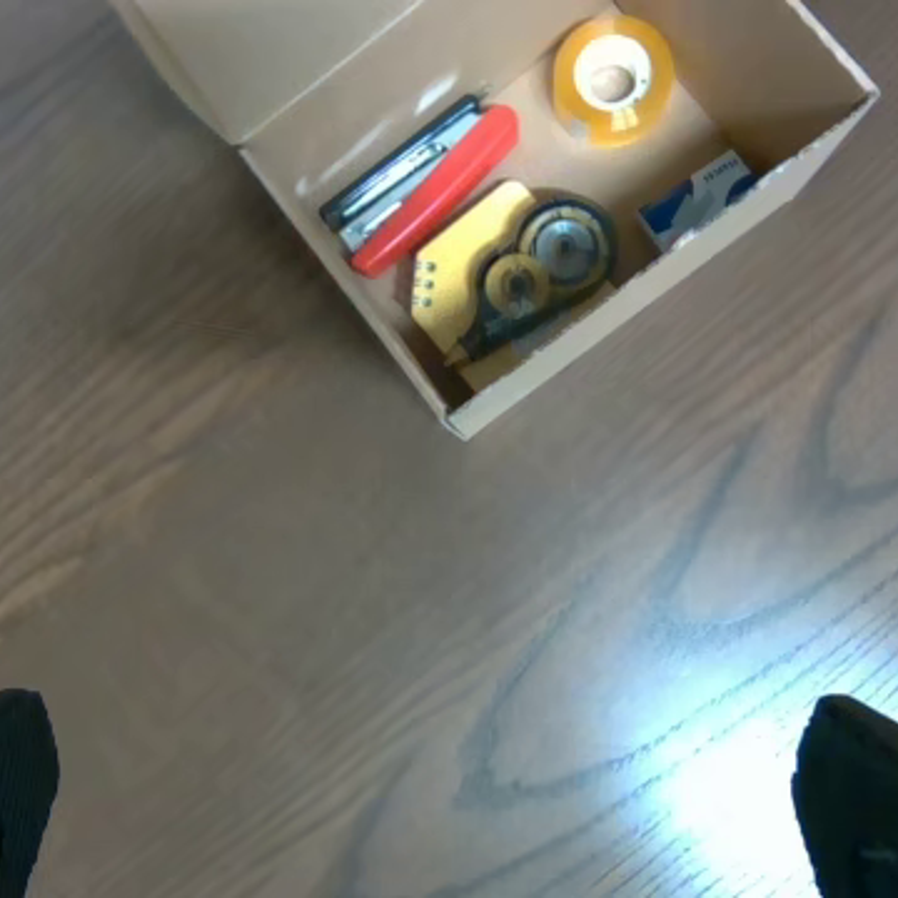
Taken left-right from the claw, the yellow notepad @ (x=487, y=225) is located 33 mm to the right.
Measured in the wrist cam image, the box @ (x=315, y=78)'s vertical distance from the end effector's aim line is 64 mm up.
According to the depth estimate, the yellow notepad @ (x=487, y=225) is 381 mm from the camera.
